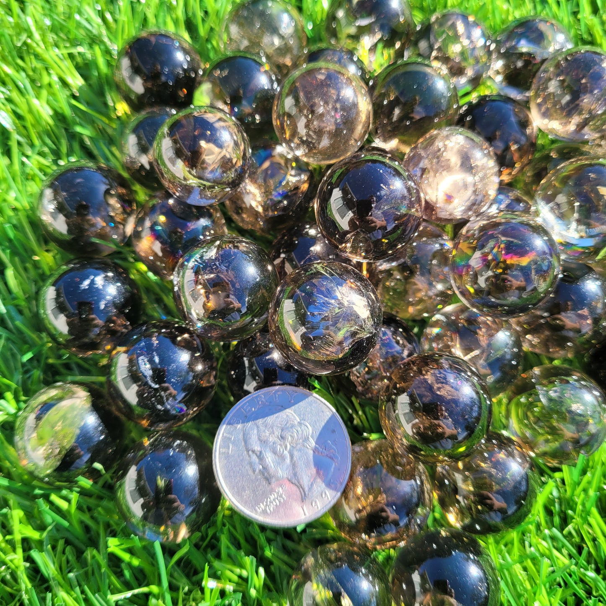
distance from camera to the smokey quartz sphere at 369,206 (metres) = 0.115
camera depth of the silver coin (metres) = 0.119
the polished stone sphere at 325,318–pixel 248,74 distance (metres) = 0.054
measured depth of the translucent brown sphere at 435,407 (metres) = 0.113
measured depth of the polished stone sphere at 325,318 (metres) = 0.112
